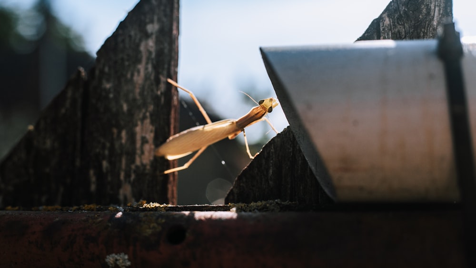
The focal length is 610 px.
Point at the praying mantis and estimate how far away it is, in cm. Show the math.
Position in the image: (211, 131)
Opposite edges: (154, 154), (277, 104)
Apparent size = √((277 - 154)² + (154 - 104)²) = 133 px
Physical size ≈ 6.0 cm
Depth = focal length · physical size / apparent size = 610 · 6.0 / 133 = 27.5 cm
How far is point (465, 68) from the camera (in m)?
0.14
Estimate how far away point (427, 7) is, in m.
0.20
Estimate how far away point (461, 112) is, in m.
0.14
